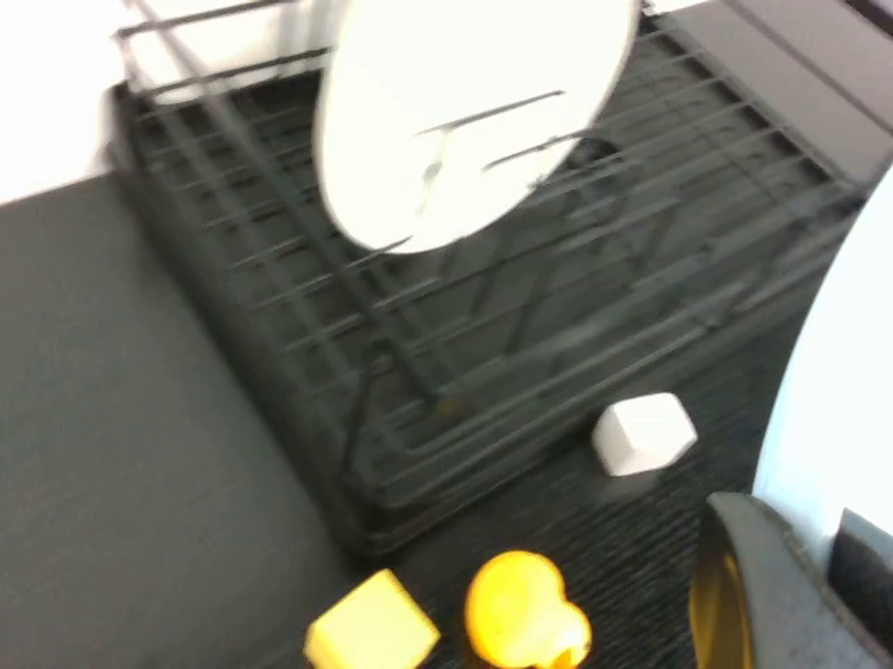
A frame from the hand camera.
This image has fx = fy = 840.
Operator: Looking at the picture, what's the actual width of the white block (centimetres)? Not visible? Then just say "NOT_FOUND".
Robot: 5.1 cm
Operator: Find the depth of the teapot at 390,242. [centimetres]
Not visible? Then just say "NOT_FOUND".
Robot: NOT_FOUND
